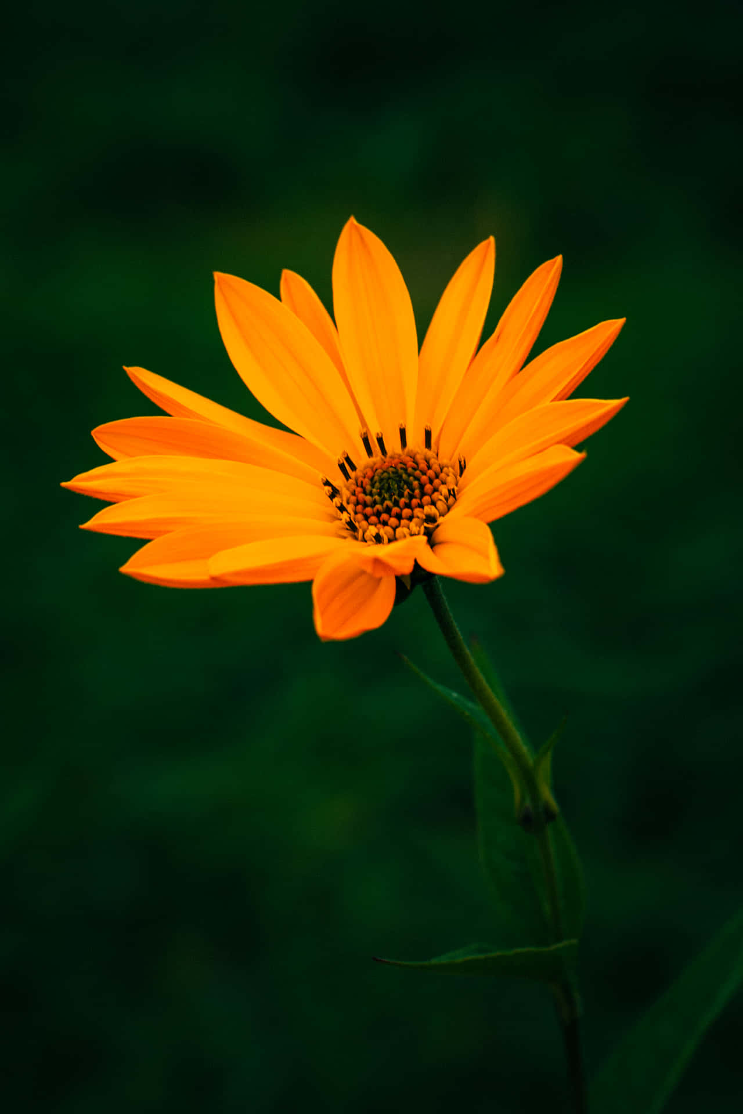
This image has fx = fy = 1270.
how wide would u say the green leaf at (522, 863) is
1.2 cm
What is the depth value of the leaf on stem at (501, 962)?
[A] 8.5 cm
[B] 15.0 cm
[C] 4.8 cm
[B] 15.0 cm
What length does the curved petal at (195, 478) have?
[A] 14.8 cm
[B] 31.5 cm
[C] 6.9 cm
[D] 3.3 cm
[D] 3.3 cm
